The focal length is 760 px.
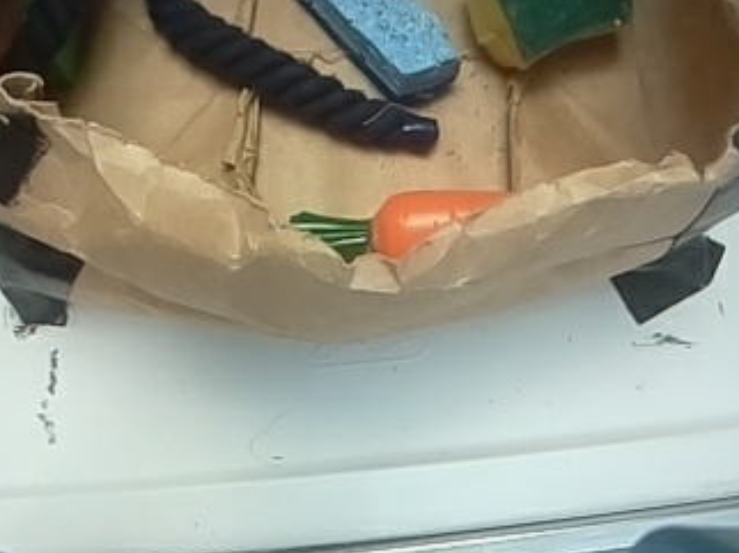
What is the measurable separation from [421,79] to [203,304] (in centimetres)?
14.2

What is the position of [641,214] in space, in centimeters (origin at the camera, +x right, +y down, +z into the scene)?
(6.5, -1.5, 18.5)

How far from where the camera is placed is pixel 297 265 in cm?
16.5

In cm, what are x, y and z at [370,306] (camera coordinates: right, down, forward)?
(0.0, 0.7, 17.3)

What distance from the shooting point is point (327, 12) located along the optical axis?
29.9 cm

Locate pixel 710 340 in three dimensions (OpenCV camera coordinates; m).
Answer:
(0.131, 0.024, 0.298)

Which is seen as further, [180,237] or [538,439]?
[538,439]

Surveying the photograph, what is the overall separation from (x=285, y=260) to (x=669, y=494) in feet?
0.65

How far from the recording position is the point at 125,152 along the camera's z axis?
17.3cm

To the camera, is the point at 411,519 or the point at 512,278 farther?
the point at 411,519

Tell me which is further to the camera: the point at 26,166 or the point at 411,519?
the point at 411,519

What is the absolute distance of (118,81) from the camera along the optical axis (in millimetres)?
301

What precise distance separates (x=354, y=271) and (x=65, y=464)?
6.81 inches

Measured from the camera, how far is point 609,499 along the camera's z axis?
0.28 metres

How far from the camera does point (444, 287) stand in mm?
172

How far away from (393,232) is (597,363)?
9.4 centimetres

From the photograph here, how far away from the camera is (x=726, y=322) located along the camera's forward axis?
29.9 centimetres

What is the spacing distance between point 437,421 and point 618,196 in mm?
137

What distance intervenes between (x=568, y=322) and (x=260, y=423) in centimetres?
12.4

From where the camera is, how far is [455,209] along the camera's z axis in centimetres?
27.9

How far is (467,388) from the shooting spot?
28.9 cm
